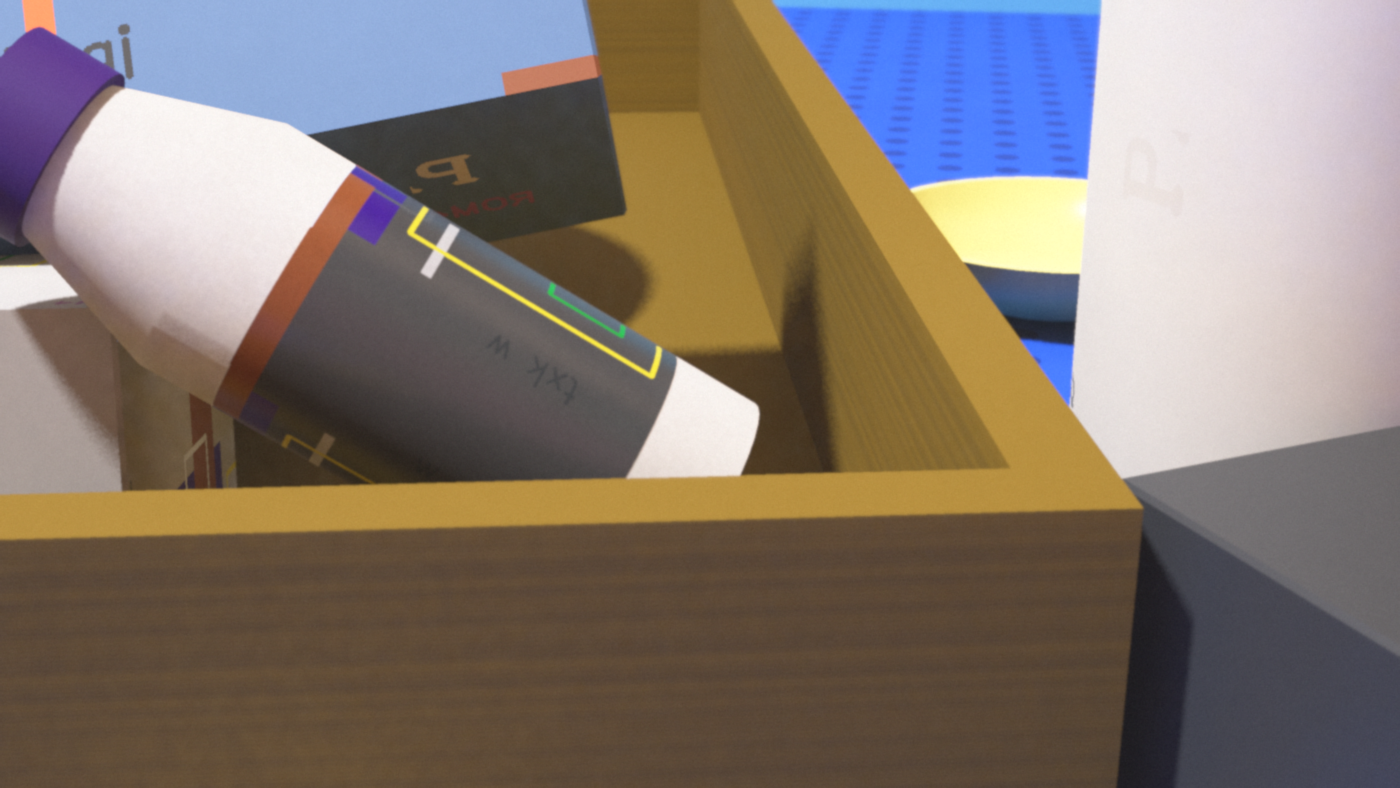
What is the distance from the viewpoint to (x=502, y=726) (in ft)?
0.762

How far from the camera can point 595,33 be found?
2.572ft

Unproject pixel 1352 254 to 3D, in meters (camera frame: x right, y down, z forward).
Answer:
(0.097, -0.021, 0.269)

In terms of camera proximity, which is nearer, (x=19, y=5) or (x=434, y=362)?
(x=434, y=362)

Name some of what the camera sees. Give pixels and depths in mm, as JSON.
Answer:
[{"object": "bottle", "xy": [332, 297], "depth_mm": 256}]

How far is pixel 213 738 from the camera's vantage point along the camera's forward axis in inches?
9.05

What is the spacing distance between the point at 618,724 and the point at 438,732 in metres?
0.023

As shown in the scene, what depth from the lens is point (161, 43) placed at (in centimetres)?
33.4

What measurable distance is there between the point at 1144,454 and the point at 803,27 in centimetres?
76.7

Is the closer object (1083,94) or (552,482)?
(552,482)

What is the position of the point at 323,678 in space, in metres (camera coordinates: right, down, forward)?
(-0.047, 0.036, 0.228)

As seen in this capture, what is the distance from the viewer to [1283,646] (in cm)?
22.0

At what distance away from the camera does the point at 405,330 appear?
0.258 m

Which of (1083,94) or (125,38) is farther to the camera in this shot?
(1083,94)

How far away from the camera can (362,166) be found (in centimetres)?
34.5

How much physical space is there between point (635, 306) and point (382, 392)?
28.2cm

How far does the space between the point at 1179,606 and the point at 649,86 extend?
1.919 ft

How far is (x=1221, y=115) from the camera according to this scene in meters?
0.271
